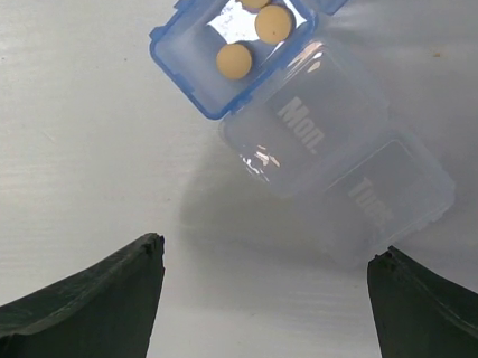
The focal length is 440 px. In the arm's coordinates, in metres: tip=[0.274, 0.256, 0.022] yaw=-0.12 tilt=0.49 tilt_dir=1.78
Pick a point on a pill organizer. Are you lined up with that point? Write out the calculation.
Pill organizer: pixel (343, 158)
Spot straight below the gripper: (267, 236)
Error right in the picture ≈ 0.024 m
Error up in the picture ≈ 0.032 m
Picture right, in the arm's axes = (cos(yaw), sin(yaw)) = (cos(-0.12), sin(-0.12)) = (0.993, -0.120)
Picture up, in the arm's axes = (-sin(yaw), cos(yaw)) = (0.120, 0.993)
Move = error right × picture right + error up × picture up = 0.024 × (0.993, -0.120) + 0.032 × (0.120, 0.993) = (0.028, 0.029) m
Target = tip + move = (0.274, 0.256) + (0.028, 0.029) = (0.302, 0.285) m
Distance to move = √(0.028² + 0.029²) = 0.040 m
Lined up (within 0.02 m)? 0.040 ≥ 0.02, so no
